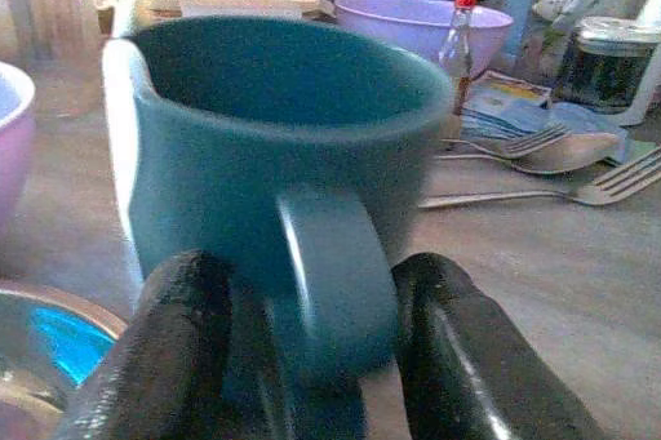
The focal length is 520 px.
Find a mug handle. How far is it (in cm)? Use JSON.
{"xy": [335, 330], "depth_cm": 7.3}
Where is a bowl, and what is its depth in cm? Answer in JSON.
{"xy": [426, 26], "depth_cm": 34.6}
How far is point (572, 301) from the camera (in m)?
0.20
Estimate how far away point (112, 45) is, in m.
0.12
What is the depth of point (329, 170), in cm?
8.8
